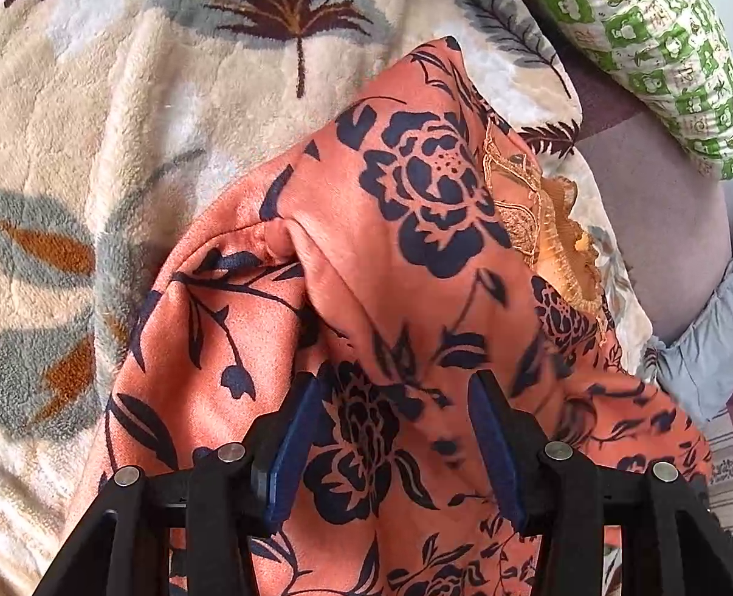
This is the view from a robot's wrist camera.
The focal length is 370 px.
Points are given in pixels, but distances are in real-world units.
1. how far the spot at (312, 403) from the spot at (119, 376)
Roughly 60 millimeters.
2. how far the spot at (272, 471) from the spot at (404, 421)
Roughly 120 millimeters.
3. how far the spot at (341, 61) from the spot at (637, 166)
Roughly 444 millimeters.
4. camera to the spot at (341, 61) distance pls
Roughly 169 millimeters.
